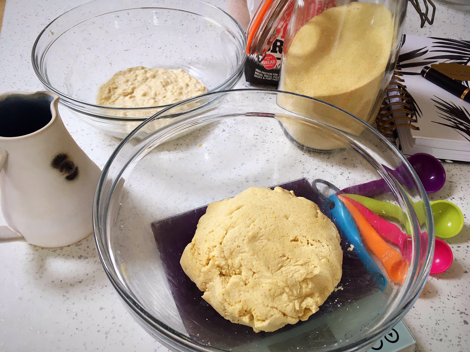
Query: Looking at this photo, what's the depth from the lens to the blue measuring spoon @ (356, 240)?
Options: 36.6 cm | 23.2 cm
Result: 36.6 cm
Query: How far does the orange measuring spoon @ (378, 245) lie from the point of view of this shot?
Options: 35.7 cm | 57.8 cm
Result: 35.7 cm
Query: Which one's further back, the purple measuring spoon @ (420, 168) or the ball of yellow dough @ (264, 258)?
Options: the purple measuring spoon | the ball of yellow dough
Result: the purple measuring spoon
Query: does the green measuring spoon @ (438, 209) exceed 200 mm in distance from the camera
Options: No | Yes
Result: Yes
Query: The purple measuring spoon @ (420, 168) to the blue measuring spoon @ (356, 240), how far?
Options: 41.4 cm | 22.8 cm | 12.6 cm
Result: 12.6 cm
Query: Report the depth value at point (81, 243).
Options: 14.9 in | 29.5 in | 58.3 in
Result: 14.9 in
